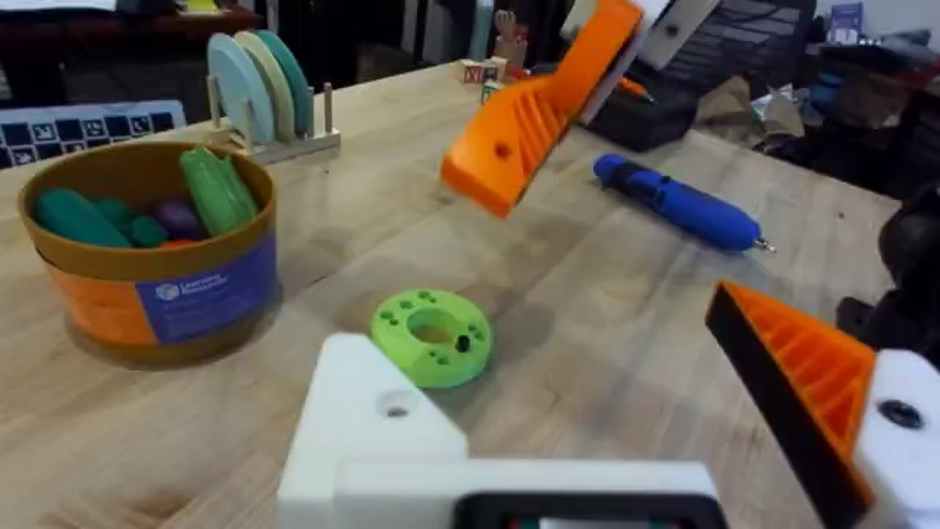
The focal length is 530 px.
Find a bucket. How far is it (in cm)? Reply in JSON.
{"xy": [165, 303], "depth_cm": 30.6}
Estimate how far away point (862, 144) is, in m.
1.465
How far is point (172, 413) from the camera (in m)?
0.317
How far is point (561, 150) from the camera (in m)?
0.750
